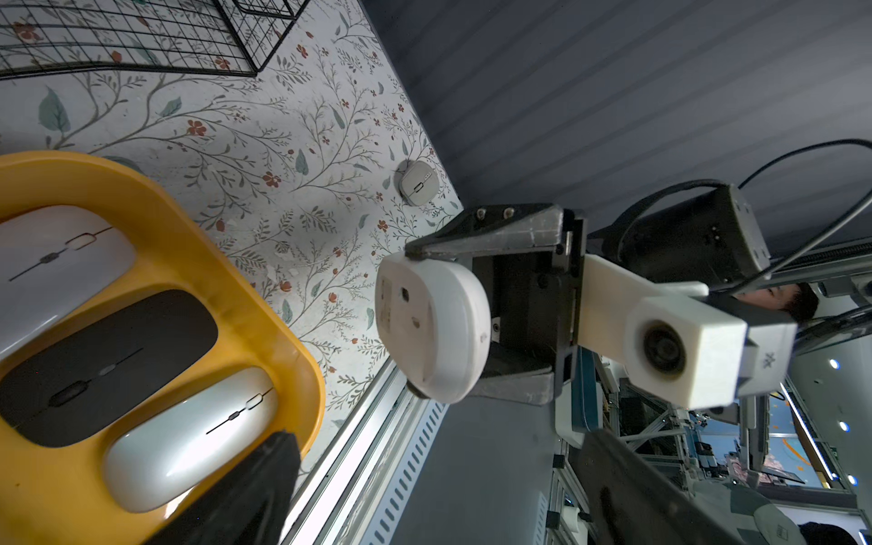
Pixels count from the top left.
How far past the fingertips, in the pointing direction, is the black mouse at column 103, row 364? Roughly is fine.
Still 9 centimetres.
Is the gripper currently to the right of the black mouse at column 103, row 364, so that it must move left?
yes
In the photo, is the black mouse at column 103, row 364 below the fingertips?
No.
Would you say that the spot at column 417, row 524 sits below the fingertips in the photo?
Yes.
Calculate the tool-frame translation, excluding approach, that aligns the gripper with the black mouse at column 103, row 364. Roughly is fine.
It's 21 centimetres left and 5 centimetres down in the gripper's frame.
